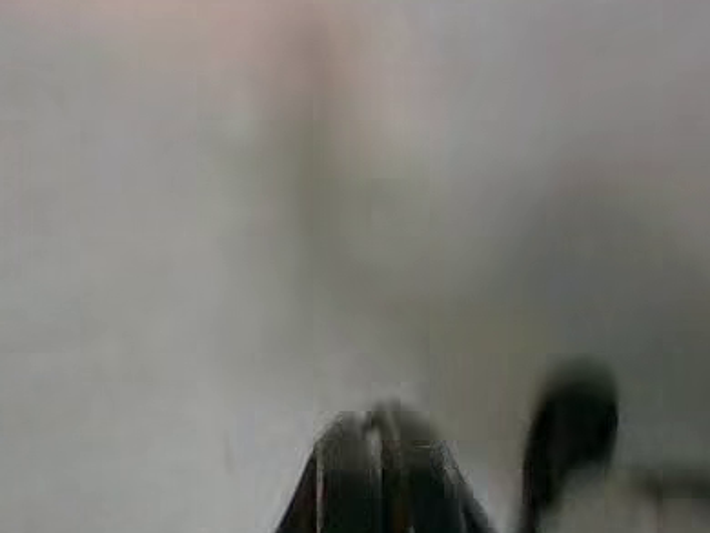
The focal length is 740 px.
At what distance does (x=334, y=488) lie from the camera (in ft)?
0.27

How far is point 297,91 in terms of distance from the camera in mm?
647

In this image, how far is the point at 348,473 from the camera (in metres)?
0.08

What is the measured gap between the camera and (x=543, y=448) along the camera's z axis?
0.58 metres

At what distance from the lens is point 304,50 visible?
0.65 metres

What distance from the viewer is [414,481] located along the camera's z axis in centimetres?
8.0

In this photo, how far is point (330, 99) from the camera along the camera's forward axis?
642 millimetres

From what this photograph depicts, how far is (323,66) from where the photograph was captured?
64.3 cm
